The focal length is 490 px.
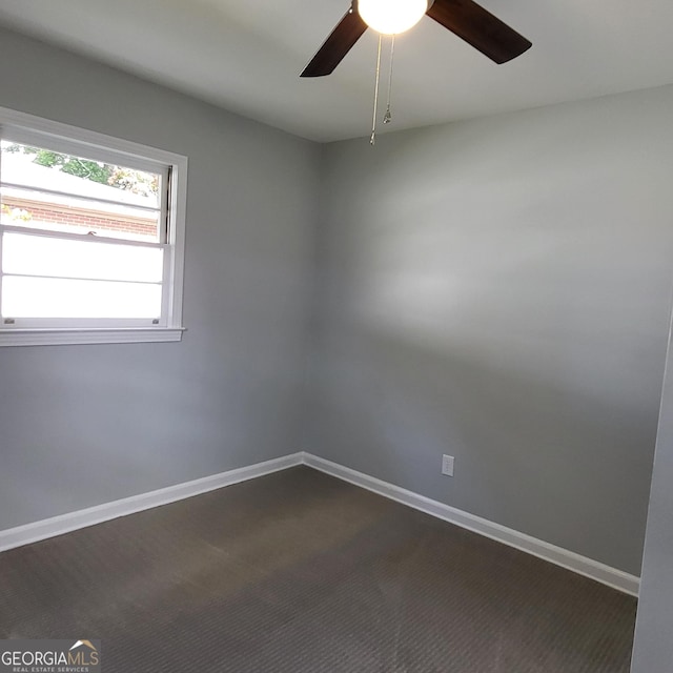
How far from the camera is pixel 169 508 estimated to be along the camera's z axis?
3076mm

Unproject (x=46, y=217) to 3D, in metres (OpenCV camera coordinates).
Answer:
(-1.51, -0.62, 2.57)

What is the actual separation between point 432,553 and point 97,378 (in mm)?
2129

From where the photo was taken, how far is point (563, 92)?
8.29ft

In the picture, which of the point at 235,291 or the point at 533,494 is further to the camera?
the point at 235,291

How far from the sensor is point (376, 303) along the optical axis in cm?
351

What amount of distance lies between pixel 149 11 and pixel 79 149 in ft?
3.06

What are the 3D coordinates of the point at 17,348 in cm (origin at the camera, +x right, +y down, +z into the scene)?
(-161, 6, 248)

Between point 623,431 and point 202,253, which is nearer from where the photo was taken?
point 623,431

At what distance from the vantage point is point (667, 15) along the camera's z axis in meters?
1.82

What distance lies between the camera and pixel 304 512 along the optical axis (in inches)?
124

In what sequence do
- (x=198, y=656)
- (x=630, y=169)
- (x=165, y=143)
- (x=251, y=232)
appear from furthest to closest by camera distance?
1. (x=251, y=232)
2. (x=165, y=143)
3. (x=630, y=169)
4. (x=198, y=656)

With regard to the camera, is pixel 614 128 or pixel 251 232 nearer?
pixel 614 128

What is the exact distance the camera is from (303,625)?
208 cm

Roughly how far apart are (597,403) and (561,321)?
47 cm

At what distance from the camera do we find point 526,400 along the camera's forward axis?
282 centimetres

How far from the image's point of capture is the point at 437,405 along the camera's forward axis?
320 cm

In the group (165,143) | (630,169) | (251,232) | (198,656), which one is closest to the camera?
(198,656)

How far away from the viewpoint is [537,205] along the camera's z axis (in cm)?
276

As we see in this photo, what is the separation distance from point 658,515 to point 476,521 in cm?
175

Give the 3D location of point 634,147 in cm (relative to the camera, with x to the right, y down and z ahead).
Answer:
(148, -94, 244)

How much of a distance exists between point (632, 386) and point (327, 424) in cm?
213

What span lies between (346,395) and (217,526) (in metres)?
1.31
